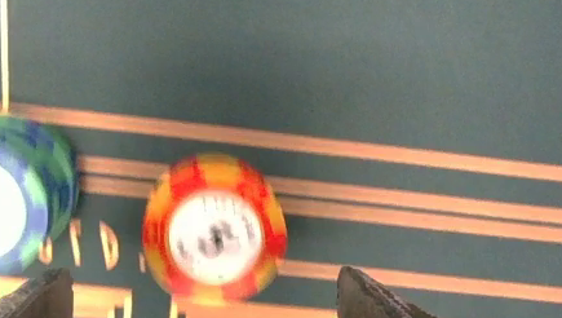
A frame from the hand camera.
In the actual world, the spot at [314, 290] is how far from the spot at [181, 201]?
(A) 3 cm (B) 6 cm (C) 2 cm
B
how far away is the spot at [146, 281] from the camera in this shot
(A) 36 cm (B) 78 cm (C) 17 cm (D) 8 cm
C
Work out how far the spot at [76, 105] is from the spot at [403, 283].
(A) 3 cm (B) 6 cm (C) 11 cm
C
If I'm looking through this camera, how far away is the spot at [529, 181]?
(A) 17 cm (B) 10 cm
A
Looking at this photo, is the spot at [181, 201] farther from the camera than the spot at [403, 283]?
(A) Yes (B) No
B
